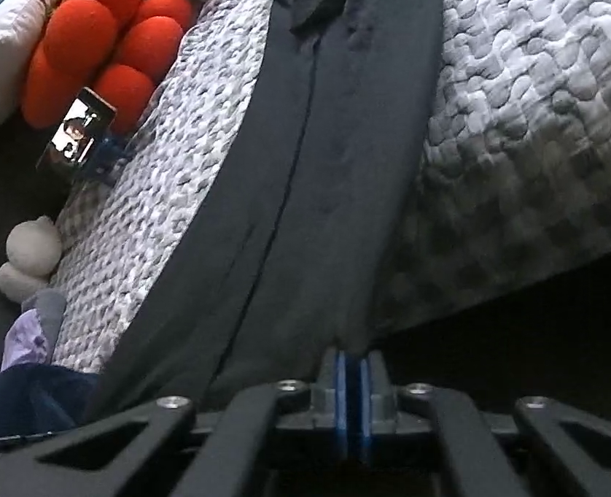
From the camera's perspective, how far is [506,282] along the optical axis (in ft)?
1.04

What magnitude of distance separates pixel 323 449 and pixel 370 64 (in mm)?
337

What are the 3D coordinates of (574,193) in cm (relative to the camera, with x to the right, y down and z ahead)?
(14.6, -2.9, 26.9)

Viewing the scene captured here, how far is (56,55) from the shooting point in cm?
78.9

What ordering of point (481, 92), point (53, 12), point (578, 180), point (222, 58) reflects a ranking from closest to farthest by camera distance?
1. point (578, 180)
2. point (481, 92)
3. point (222, 58)
4. point (53, 12)

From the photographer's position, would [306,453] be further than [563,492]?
Yes

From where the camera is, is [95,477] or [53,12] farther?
[53,12]

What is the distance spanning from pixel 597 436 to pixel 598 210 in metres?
0.23

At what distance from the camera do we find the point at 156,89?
857 millimetres

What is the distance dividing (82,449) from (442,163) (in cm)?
27.7

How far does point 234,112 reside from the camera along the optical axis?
0.57m

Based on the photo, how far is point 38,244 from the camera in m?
0.88

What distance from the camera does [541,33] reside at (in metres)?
0.29

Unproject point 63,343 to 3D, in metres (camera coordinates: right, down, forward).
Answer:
(-0.346, 0.136, 0.712)

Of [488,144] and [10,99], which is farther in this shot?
[10,99]

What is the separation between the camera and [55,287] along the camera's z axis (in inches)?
34.08

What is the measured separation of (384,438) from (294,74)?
1.417 ft

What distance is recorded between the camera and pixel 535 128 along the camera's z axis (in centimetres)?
27.5

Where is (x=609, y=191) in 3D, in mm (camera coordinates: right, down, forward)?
(162, -30, 256)

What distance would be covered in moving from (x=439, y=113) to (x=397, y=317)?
140mm

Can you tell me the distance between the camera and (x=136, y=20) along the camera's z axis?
874mm

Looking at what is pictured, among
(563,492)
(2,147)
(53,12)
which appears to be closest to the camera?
(563,492)

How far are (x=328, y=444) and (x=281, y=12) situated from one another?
1.889 feet
